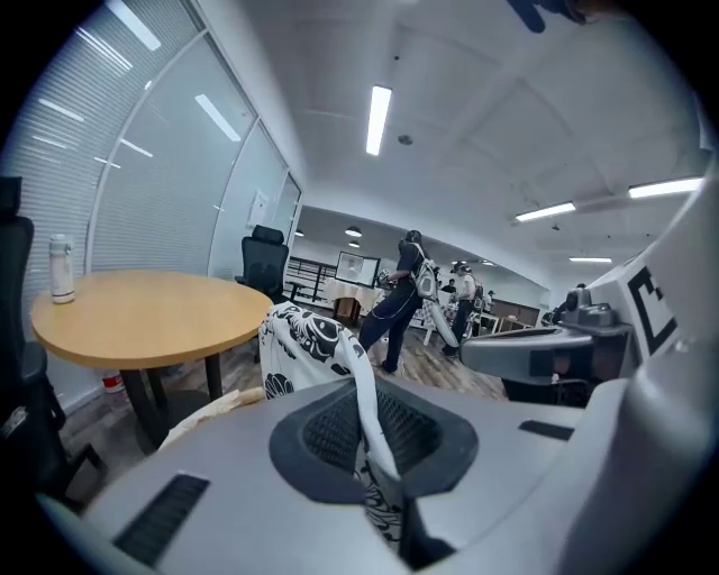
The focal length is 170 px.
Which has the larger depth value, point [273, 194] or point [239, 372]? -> Point [273, 194]
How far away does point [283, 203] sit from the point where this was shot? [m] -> 2.63 m
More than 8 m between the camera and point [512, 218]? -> No
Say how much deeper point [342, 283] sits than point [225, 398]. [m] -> 2.33 m
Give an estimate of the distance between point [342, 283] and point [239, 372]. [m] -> 1.77 m
